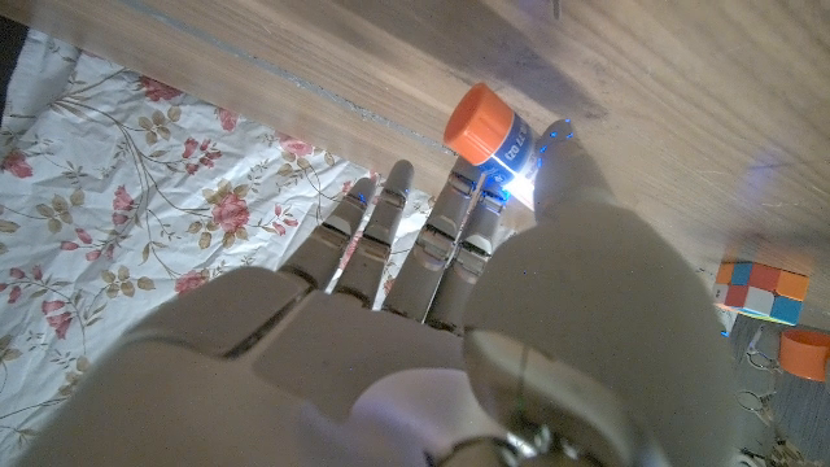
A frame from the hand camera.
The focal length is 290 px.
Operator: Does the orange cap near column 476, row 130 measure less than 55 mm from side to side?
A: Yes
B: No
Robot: A
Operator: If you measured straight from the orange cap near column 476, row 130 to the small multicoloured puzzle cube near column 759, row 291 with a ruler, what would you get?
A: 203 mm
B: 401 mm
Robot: B
